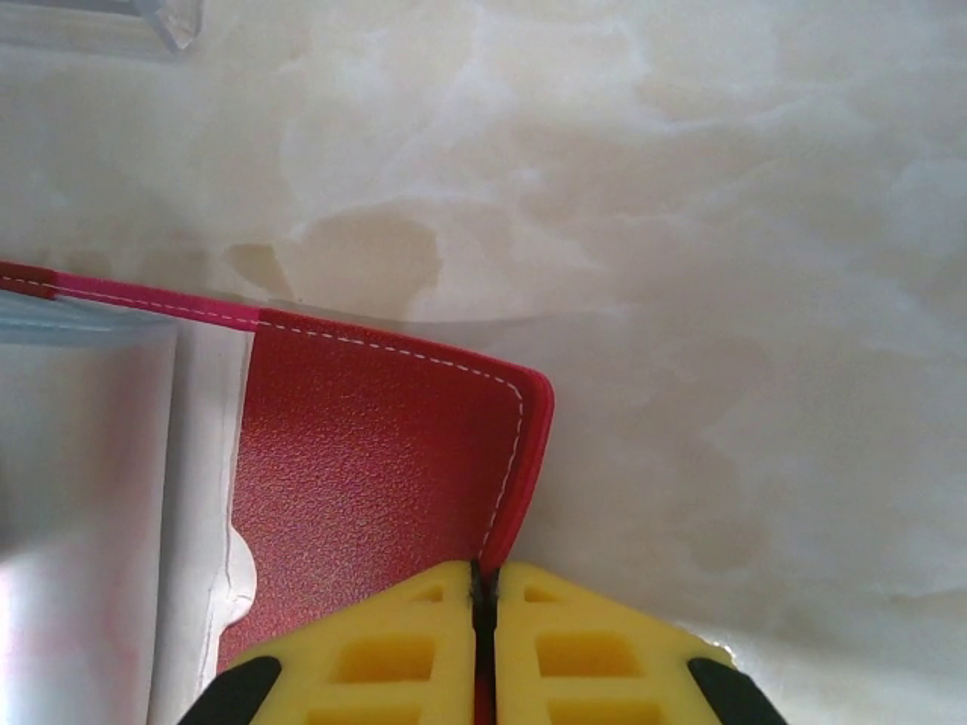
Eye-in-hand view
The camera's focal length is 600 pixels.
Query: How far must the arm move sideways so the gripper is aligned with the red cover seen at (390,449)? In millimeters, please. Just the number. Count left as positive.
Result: 17
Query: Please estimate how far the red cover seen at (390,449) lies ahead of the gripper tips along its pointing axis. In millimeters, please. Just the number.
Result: 20
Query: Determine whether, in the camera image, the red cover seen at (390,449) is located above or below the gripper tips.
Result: above
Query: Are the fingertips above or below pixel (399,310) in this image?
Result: below
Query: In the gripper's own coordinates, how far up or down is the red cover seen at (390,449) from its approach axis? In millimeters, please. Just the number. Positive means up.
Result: 14
